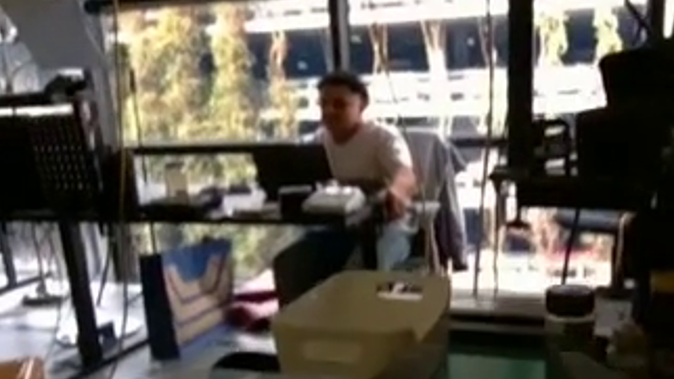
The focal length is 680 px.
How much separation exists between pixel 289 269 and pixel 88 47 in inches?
68.73

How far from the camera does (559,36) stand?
293.8cm

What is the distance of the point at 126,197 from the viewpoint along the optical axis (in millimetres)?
2431

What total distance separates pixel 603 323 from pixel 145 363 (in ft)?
9.051

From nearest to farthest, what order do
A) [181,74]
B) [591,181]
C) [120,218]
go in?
[591,181] → [120,218] → [181,74]

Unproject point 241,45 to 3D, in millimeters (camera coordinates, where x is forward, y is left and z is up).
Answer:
(3662, 467, 726)

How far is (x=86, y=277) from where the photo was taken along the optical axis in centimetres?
311.8

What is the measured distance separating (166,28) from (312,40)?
0.805m

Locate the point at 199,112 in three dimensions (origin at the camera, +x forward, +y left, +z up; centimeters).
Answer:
(377.9, 70.5, 39.6)

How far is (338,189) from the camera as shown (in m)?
2.161

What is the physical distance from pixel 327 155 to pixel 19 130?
110.9cm

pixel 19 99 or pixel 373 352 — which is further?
pixel 19 99

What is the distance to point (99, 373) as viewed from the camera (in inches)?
120.63

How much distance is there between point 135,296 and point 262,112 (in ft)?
3.789

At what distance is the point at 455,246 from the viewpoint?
10.502ft

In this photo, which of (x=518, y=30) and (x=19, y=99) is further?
(x=19, y=99)

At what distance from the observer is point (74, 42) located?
377.9 cm

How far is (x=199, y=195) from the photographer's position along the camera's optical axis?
2484 mm

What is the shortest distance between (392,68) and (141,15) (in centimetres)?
137.9

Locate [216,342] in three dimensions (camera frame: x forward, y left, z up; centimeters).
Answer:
(339.6, 58.6, -76.0)

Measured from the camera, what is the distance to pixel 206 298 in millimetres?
3389

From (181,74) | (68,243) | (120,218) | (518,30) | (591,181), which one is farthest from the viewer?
(181,74)

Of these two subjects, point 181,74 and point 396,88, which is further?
point 181,74
